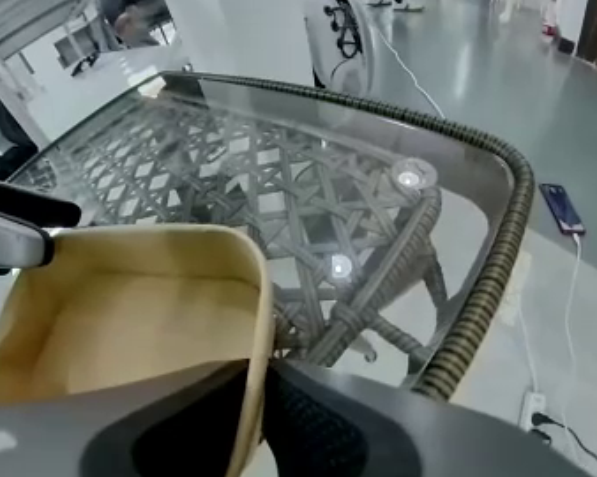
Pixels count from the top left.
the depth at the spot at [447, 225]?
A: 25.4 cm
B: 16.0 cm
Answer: B
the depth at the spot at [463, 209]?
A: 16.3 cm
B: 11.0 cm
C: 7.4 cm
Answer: A
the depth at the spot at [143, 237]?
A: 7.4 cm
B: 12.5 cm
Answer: B
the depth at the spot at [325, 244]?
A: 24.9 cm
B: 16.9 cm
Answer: B
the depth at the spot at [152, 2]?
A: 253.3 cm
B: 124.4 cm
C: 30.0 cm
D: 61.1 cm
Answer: B
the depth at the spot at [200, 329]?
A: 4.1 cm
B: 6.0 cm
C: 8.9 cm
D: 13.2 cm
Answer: D
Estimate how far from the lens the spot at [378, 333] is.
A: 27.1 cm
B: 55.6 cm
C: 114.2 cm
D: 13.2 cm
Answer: D
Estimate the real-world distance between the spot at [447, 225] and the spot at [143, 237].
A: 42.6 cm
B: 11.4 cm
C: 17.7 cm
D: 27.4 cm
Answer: C
